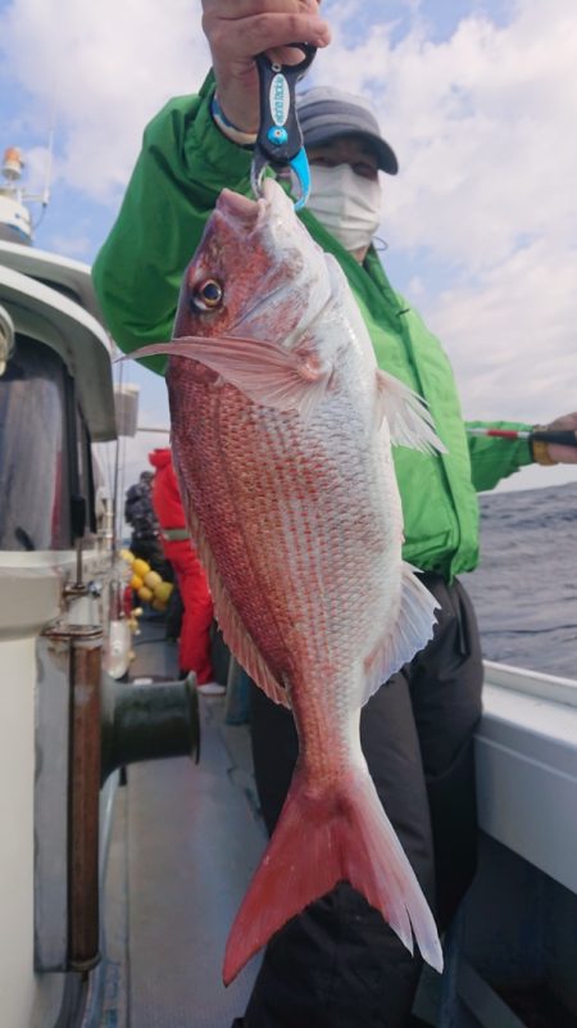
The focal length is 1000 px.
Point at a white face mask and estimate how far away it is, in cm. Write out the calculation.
Pixel: (345, 204)
Opposite edges: (319, 164), (369, 241)
Size in pixels = √((369 - 319)² + (241 - 164)²) = 92 px
Real size ≈ 11.7 cm
Distance from the camera = focal length × real size / size in pixels = 1000 × 11.7 / 92 = 127.2 cm
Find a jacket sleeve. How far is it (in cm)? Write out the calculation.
Pixel: (164, 218)
Opposite edges: (121, 347), (213, 80)
Size in pixels = √((213 - 121)² + (347 - 80)²) = 282 px
Real size ≈ 28.3 cm
Distance from the camera = focal length × real size / size in pixels = 1000 × 28.3 / 282 = 100.4 cm
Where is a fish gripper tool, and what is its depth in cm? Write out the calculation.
Pixel: (281, 123)
Opposite edges: (291, 42), (295, 209)
Size in pixels = √((295 - 291)² + (209 - 42)²) = 167 px
Real size ≈ 13.9 cm
Distance from the camera = focal length × real size / size in pixels = 1000 × 13.9 / 167 = 83.2 cm
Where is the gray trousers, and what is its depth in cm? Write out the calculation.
Pixel: (422, 815)
Opposite edges: (318, 1027), (460, 588)
Size in pixels = √((460 - 318)² + (1027 - 588)²) = 461 px
Real size ≈ 51.1 cm
Distance from the camera = focal length × real size / size in pixels = 1000 × 51.1 / 461 = 110.8 cm
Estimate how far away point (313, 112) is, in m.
1.268
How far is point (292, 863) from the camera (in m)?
0.842
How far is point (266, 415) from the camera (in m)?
0.834
